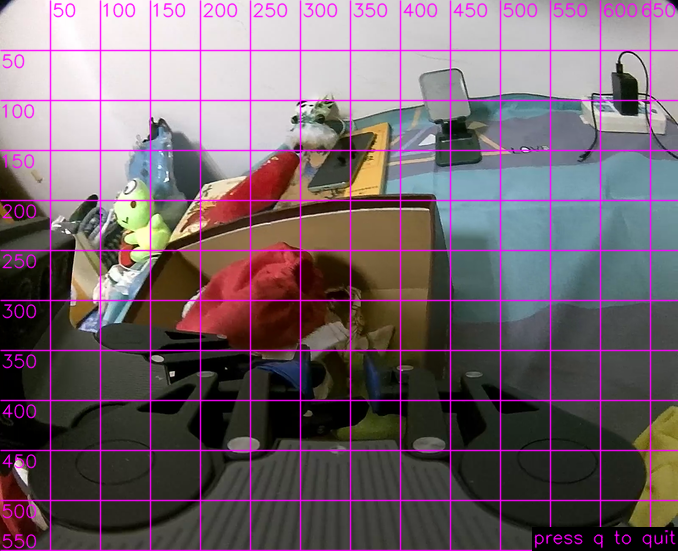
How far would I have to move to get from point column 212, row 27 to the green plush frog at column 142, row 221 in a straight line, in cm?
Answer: About 44.2 cm, straight-line.
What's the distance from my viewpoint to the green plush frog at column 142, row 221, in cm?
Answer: Depth: 59.2 cm.
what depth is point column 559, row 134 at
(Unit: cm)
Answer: Roughly 37.4 cm.
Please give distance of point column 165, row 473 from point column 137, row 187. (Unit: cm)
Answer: About 70.0 cm apart.
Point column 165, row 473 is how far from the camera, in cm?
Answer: 4.1 cm, roughly.
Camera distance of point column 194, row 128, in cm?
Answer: Roughly 66.7 cm.
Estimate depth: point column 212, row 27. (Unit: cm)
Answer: 44.9 cm or so.
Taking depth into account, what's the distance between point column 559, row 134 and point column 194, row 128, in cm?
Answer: My estimate is 78.1 cm.
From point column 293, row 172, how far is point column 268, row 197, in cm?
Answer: Looks like 8.0 cm.
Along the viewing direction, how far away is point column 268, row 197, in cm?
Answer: Looks like 52.7 cm.
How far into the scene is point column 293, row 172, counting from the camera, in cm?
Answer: 56.9 cm, roughly.
